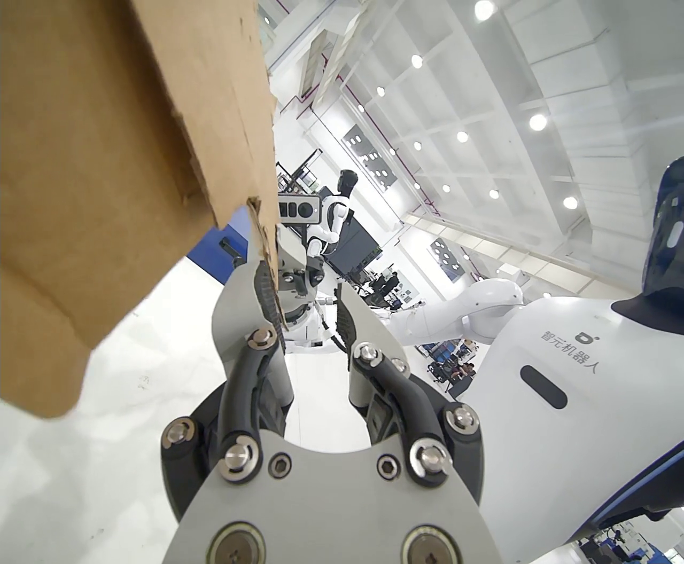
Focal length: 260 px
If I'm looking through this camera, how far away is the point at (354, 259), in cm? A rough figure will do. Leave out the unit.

610

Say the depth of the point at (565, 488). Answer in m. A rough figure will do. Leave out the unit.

0.26

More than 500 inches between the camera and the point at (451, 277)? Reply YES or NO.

NO

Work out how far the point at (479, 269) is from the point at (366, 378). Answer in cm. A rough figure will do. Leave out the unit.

827

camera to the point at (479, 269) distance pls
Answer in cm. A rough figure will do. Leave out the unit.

721

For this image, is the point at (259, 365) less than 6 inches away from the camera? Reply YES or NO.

YES

